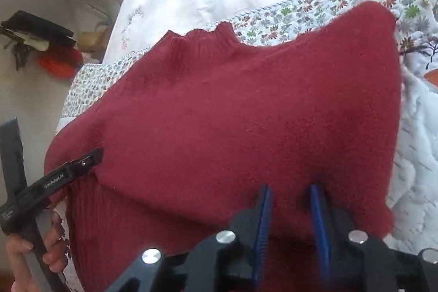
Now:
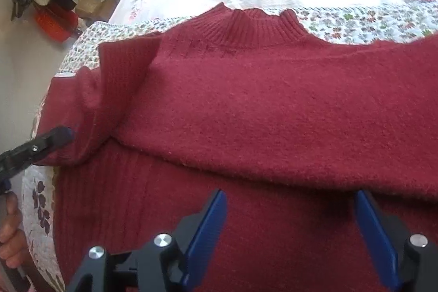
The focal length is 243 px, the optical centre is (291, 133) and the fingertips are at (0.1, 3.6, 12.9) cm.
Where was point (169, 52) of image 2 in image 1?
[130, 91]
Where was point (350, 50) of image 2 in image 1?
[273, 52]
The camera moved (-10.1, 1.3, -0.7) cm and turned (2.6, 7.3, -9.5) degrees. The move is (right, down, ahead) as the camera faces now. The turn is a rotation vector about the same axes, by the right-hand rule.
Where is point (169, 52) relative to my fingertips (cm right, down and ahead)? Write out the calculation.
Match in image 1: (130, 91)
Lens distortion: too large to triangulate
Estimated depth ~ 27.6 cm
Right of the camera ~ -16.0 cm
Down from the camera ~ -10.5 cm
From the fingertips = (right, down, depth) - fingertips = (-16.0, -10.5, 27.6) - (0.1, 3.6, 12.9) = (-16.1, -14.1, 14.7) cm
Would closing now pinch that exact spot? no
